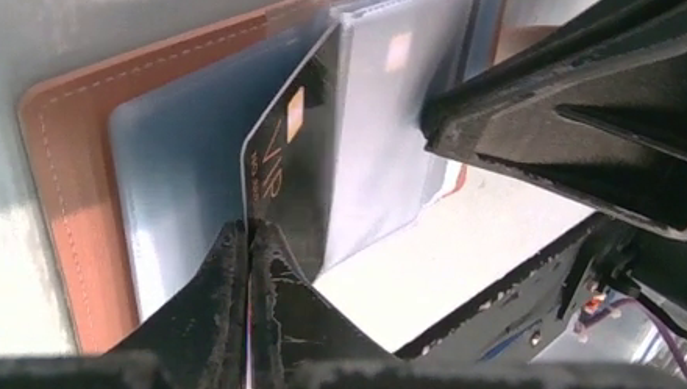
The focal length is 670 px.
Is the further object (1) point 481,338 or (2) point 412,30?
(1) point 481,338

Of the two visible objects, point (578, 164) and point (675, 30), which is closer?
point (675, 30)

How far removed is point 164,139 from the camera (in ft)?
0.490

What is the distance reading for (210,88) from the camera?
0.495 feet

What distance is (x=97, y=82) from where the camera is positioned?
0.423 ft

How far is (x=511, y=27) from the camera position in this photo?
0.805 ft

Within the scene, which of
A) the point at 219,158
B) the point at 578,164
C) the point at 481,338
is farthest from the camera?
the point at 481,338

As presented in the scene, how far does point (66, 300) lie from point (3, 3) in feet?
0.251

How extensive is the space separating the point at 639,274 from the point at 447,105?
0.373m

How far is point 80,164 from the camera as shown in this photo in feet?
0.448

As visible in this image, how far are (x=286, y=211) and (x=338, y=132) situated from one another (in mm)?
26

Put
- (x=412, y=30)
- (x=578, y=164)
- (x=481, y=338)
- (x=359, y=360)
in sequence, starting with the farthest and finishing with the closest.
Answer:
(x=481, y=338), (x=578, y=164), (x=412, y=30), (x=359, y=360)

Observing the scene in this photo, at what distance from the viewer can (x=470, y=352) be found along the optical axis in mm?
416

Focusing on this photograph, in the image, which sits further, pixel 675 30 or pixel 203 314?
pixel 675 30

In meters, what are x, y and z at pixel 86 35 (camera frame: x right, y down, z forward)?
(-0.050, -0.031, 0.124)

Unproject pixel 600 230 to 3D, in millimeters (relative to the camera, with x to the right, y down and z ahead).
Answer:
(167, 23, 467)

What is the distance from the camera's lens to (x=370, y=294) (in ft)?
0.919

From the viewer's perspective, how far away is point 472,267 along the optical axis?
347 mm

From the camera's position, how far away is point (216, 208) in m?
0.174

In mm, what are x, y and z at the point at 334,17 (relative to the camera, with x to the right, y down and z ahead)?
(-3, -44, 166)

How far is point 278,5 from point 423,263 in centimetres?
17.1
